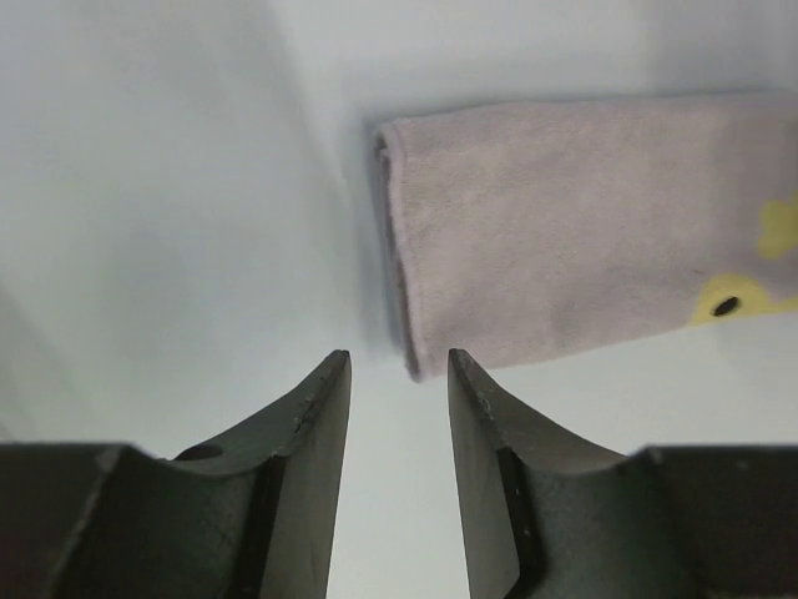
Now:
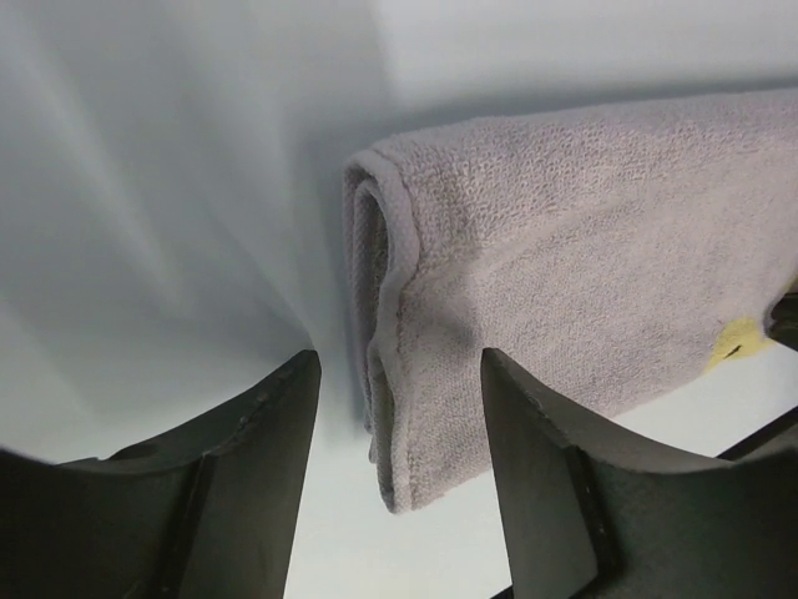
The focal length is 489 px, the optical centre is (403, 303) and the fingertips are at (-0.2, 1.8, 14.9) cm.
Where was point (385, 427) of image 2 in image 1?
[406, 316]
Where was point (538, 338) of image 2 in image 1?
[517, 263]
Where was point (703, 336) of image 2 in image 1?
[681, 282]
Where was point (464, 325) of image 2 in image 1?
[456, 244]
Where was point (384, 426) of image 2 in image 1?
[405, 317]
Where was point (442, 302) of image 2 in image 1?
[438, 230]
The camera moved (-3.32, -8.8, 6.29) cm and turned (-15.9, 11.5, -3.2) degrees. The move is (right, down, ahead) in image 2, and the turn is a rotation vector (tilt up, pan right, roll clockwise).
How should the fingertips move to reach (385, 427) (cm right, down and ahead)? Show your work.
Match in image 1: (406, 316)
Lens distortion: small
Corrected for the turn = (406, 316) rotated by (15.9, -11.5, 3.2) degrees = (308, 173)
Parallax in y = 173 − 427 = -254 px
Pixels from centre = 173 − 303 = -130 px
Depth = (focal length × move down − pixels from centre × move ahead) ÷ parallax = (489 × (-8.8) − (-130) × 6.29) ÷ (-254) = (-4303.2 − (-817.7)) ÷ (-254) = -3485.5 ÷ (-254) = 13.7 cm
Right of the camera = (x − centre x) × depth ÷ focal length = (385 − 403) × 13.7 ÷ 489 = -0.5 cm
Down from the camera = (y − centre y) × depth ÷ focal length = (427 − 303) × 13.7 ÷ 489 = 3.5 cm
From the fingertips = (right, down, depth) − fingertips = (-0.5, 3.5, 13.7) − (-0.2, 1.8, 14.9) = (-0.3, 1.7, -1.2) cm
Is that point where the fingertips would close? yes
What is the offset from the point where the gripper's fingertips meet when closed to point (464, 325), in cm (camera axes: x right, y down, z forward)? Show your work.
Match in image 1: (456, 244)
Lens distortion: small
Corrected for the turn = (456, 244) rotated by (15.9, -11.5, 3.2) degrees = (365, 98)
Parallax in y = 98 − 325 = -227 px
Pixels from centre = 98 − 303 = -205 px
Depth = (focal length × move down − pixels from centre × move ahead) ÷ parallax = (489 × (-8.8) − (-205) × 6.29) ÷ (-227) = (-4303.2 − (-1289.45)) ÷ (-227) = -3013.75 ÷ (-227) = 13.3 cm
Right of the camera = (x − centre x) × depth ÷ focal length = (464 − 403) × 13.3 ÷ 489 = 1.7 cm
Down from the camera = (y − centre y) × depth ÷ focal length = (325 − 303) × 13.3 ÷ 489 = 0.6 cm
From the fingertips = (right, down, depth) − fingertips = (1.7, 0.6, 13.3) − (-0.2, 1.8, 14.9) = (1.9, -1.2, -1.6) cm
Is that point where the fingertips would close? no
